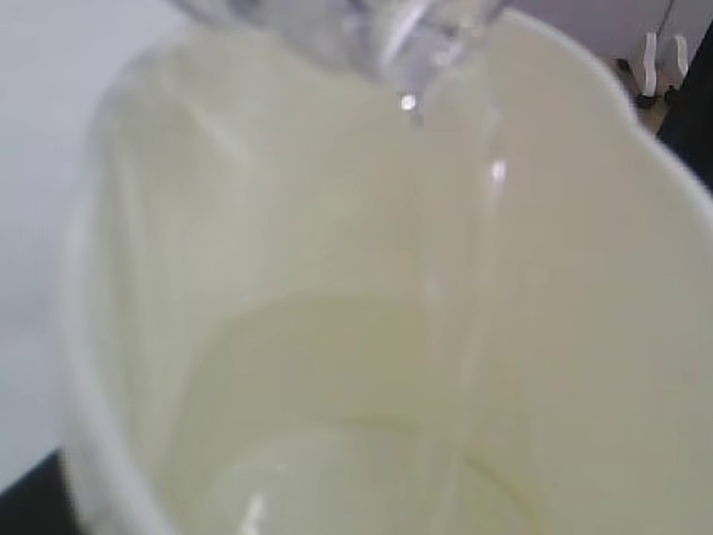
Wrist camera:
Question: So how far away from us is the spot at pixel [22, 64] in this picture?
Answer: 33.6 centimetres or so.

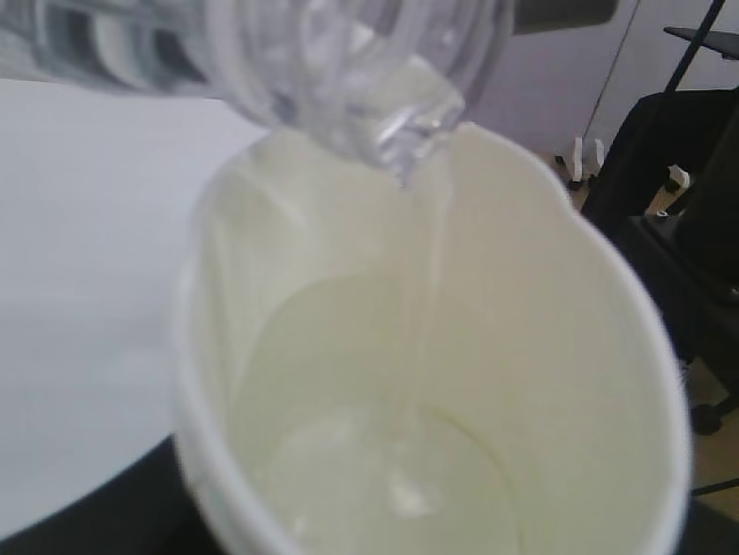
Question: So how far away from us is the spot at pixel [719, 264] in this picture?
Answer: 29.8 centimetres or so.

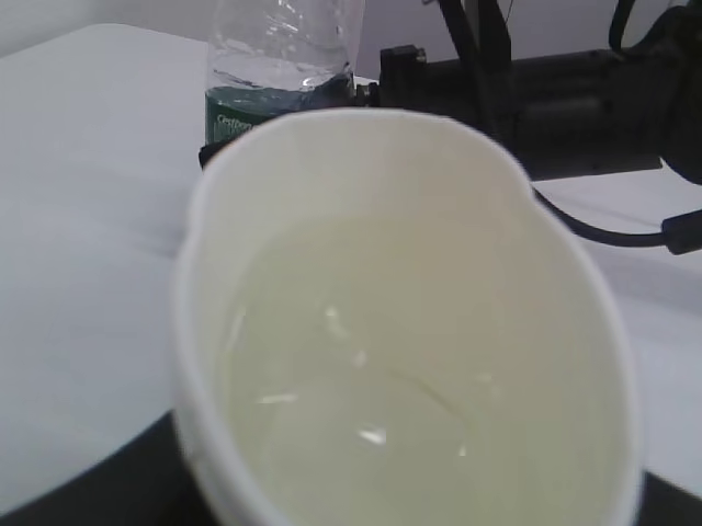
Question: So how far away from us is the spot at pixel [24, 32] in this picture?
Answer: 46.3 centimetres or so.

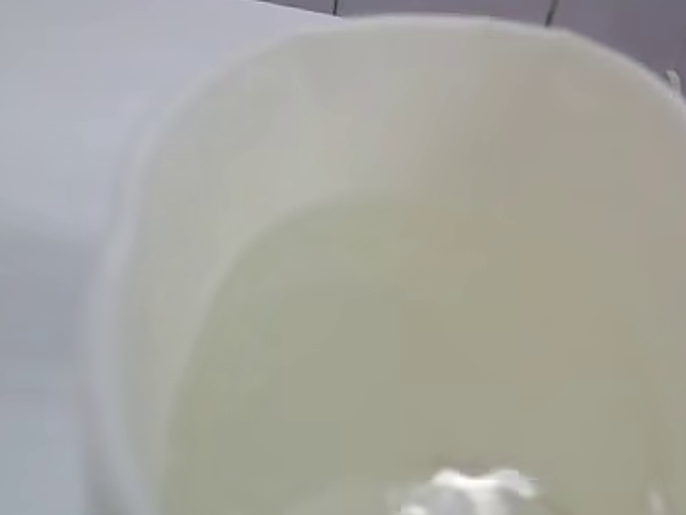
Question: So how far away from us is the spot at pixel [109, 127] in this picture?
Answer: 33.2 centimetres or so.

